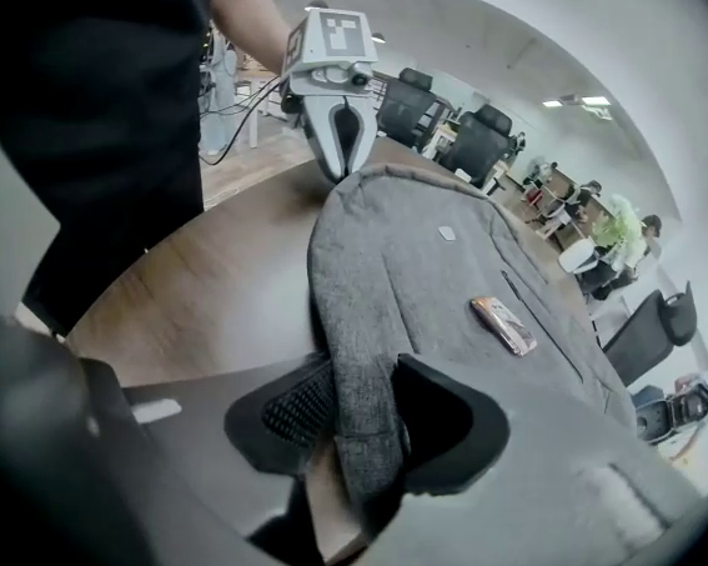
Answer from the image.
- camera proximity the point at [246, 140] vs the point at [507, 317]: point at [507, 317]
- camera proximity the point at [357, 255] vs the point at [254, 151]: point at [357, 255]
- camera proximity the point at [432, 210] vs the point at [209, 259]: point at [209, 259]
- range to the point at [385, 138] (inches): 18
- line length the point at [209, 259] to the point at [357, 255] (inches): 5
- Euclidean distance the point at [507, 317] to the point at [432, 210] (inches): 6
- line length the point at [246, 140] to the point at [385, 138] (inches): 81
